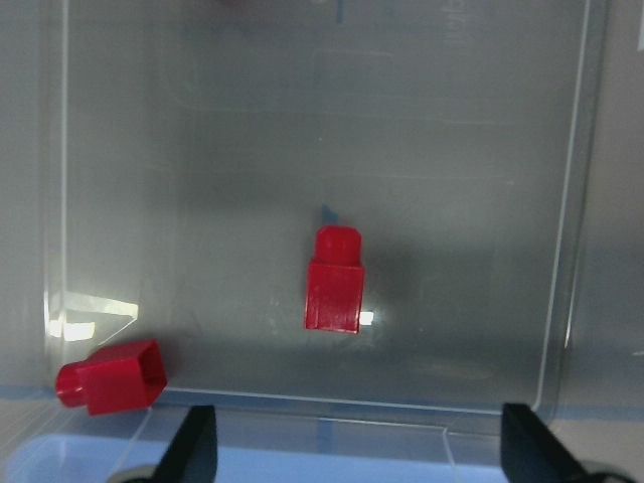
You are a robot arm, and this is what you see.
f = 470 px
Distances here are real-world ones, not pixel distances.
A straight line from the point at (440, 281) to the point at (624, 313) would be 12 centimeters long.
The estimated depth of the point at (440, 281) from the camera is 29 centimeters.
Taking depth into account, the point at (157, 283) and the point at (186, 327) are 3 centimeters apart.
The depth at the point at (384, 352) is 29 centimeters.
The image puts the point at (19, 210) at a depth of 28 centimeters.
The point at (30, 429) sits 28 centimeters from the camera.
